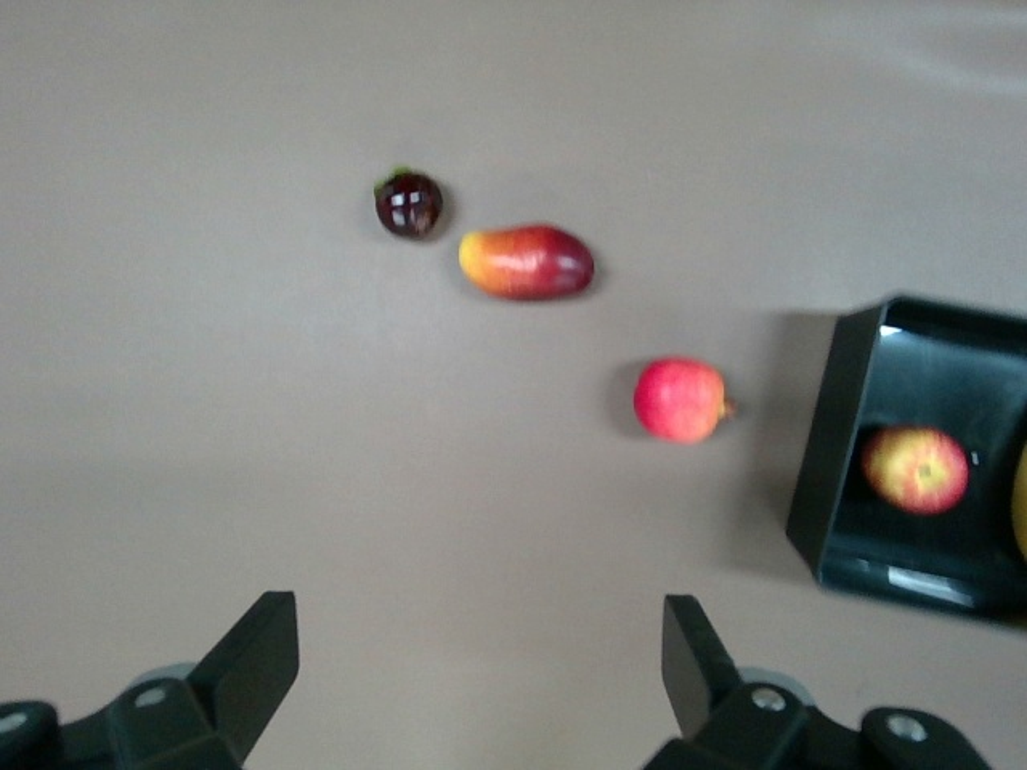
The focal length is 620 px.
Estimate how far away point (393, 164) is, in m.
0.59
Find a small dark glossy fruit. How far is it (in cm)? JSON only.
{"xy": [408, 199], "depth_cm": 54.9}
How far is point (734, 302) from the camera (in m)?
0.58
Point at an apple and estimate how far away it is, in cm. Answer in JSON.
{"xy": [915, 464], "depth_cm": 51.1}
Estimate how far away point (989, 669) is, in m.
0.59
